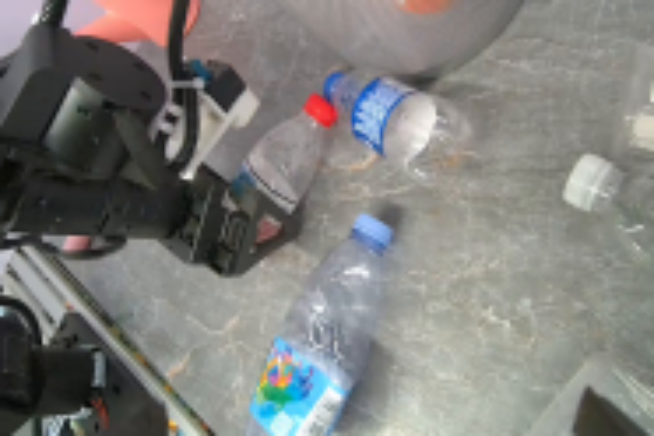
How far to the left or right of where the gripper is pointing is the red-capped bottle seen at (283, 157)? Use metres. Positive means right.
-0.074
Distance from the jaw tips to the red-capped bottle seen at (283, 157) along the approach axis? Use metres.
0.291
